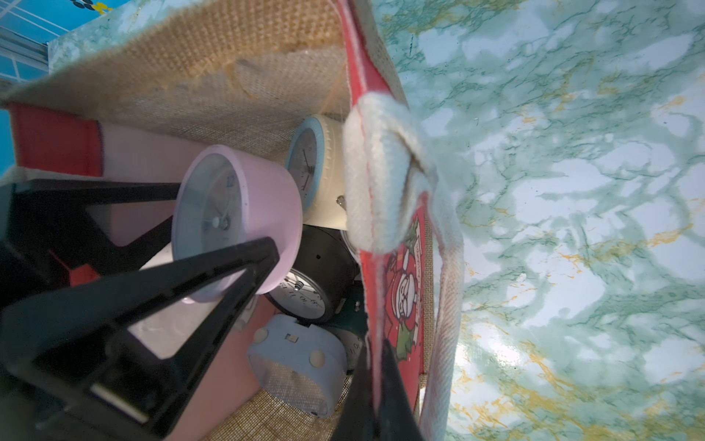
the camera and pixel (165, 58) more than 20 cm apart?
no
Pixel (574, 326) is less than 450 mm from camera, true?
yes
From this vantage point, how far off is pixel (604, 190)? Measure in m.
0.246 m
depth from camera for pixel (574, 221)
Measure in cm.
25.3 cm
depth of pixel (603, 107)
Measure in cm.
24.8 cm
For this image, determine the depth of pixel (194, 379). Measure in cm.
11.0 cm
